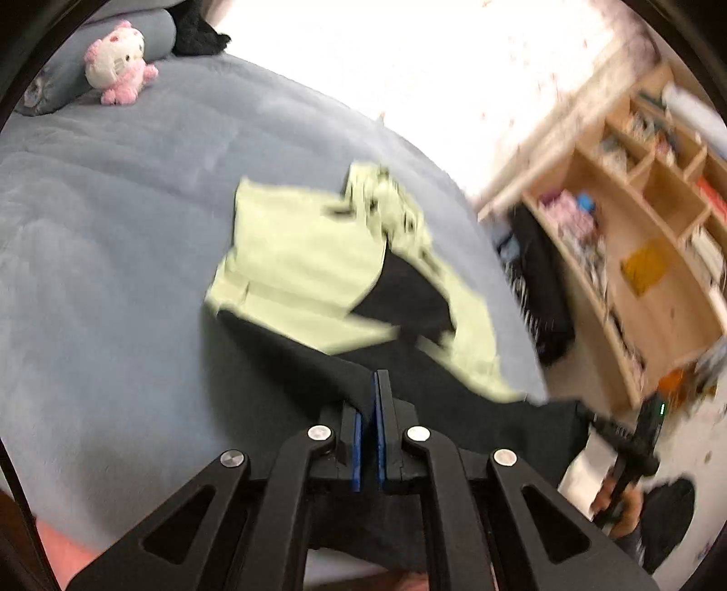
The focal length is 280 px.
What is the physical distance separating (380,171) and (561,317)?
97.7cm

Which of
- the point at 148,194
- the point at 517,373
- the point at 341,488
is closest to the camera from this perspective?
the point at 341,488

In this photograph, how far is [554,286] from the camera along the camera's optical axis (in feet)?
3.490

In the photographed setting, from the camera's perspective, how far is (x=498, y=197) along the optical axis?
4.685 ft

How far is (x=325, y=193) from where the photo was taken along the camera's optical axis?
1.638 feet

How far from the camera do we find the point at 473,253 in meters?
0.842

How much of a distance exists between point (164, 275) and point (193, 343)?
8.1 centimetres

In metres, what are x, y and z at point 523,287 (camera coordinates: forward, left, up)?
(1.179, -0.773, 0.102)

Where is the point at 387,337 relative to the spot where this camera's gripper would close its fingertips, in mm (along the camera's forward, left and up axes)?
(244, -35, -4)

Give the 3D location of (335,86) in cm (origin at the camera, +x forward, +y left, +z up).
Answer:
(104.5, 12.8, 107.8)

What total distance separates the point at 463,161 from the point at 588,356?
48.20 inches

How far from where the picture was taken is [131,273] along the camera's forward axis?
208 mm

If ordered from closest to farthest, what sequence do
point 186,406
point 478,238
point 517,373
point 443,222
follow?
point 186,406 → point 517,373 → point 443,222 → point 478,238

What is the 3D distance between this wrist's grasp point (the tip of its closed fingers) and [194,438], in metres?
0.162

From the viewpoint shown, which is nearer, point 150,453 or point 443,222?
point 150,453

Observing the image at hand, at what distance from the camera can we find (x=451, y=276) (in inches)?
25.12

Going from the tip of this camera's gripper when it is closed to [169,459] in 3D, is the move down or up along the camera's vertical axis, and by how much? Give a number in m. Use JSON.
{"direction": "down", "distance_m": 0.083}

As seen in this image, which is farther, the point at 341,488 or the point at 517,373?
the point at 517,373

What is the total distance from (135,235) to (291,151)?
1.341 ft

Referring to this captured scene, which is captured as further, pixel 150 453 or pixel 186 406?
pixel 186 406

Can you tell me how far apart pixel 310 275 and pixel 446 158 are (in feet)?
4.603

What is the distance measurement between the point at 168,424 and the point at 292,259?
0.241 m

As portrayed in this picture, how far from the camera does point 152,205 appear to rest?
0.266 m

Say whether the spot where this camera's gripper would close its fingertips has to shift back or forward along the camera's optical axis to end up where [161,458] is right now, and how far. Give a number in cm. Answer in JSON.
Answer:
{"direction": "forward", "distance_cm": 2.3}

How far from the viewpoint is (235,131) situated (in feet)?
1.502

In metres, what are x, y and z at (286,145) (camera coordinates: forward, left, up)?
(0.532, 0.168, 0.362)

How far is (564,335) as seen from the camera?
3.386ft
